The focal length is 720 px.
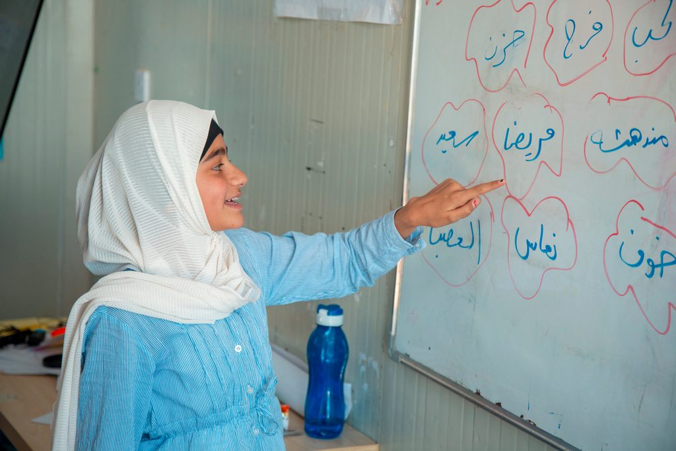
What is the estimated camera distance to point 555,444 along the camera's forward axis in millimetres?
1239

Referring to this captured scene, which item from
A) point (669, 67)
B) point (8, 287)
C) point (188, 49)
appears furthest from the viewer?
point (8, 287)

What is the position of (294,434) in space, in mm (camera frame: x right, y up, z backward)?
(-107, -517, -1788)

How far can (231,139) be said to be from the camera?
96.2 inches

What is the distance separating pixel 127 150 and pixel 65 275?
99.7 inches

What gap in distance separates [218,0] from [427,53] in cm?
118

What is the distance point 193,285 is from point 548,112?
0.69 meters

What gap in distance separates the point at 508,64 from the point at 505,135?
0.13 metres

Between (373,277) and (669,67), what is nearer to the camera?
(669,67)

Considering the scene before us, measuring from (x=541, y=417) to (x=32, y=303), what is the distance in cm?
298

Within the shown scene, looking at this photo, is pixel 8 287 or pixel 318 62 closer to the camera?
pixel 318 62

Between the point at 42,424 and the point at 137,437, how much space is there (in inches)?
29.2

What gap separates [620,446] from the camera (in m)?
1.13

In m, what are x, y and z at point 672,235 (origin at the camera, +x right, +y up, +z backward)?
(0.48, -0.01, -1.04)

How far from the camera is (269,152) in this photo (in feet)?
7.30

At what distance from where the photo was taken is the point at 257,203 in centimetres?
231

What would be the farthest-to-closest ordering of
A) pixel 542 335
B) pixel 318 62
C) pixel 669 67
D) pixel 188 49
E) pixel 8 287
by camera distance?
pixel 8 287
pixel 188 49
pixel 318 62
pixel 542 335
pixel 669 67

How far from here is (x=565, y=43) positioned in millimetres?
1211

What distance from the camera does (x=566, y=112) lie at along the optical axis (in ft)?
3.98

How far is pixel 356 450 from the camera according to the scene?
1739 millimetres

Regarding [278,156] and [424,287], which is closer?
[424,287]

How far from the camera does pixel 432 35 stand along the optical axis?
60.2 inches

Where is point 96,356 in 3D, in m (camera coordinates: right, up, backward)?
(-0.39, -0.21, -1.18)
